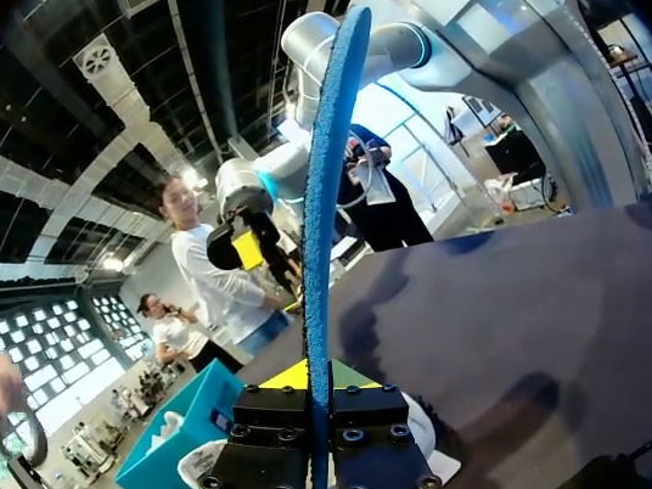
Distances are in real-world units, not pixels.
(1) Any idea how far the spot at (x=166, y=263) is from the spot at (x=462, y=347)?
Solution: 8.36 meters.
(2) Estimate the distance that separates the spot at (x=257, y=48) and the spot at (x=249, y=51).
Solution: 0.19 meters.
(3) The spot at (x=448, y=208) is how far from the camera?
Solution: 3.02 meters.
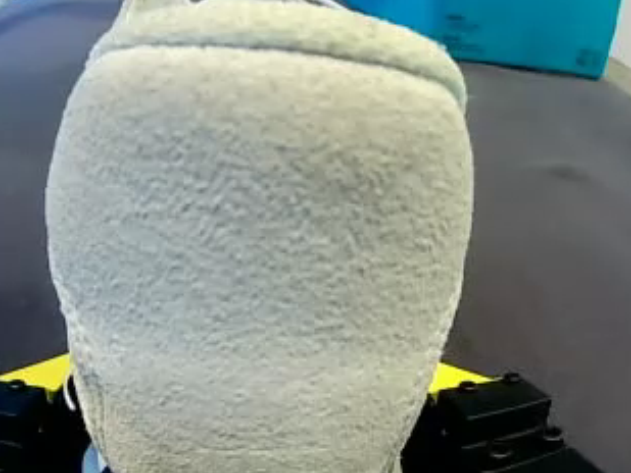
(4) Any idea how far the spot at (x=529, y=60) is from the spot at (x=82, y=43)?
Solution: 0.50 meters.
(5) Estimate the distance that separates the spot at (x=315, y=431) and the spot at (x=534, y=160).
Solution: 0.26 meters.
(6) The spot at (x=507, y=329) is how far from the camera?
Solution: 0.16 meters.
